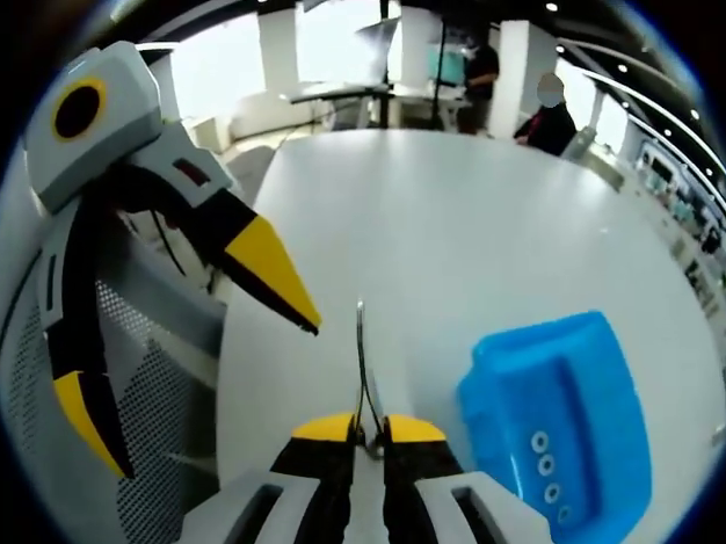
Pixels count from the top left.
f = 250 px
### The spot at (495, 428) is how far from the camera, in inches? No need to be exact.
It's 3 in away.

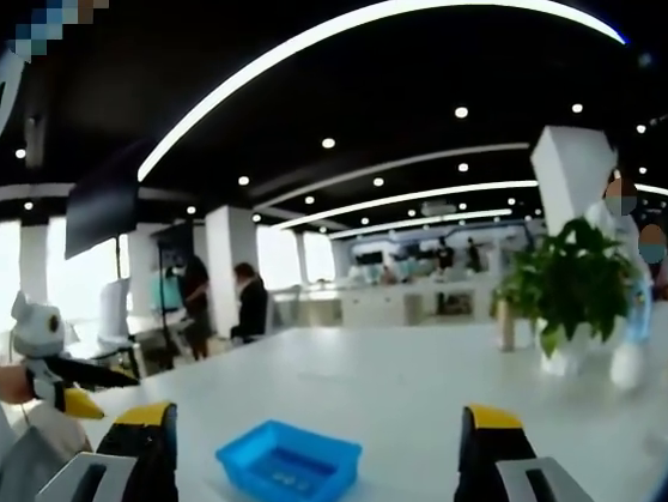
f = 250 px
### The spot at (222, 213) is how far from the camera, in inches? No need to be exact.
It's 146 in away.

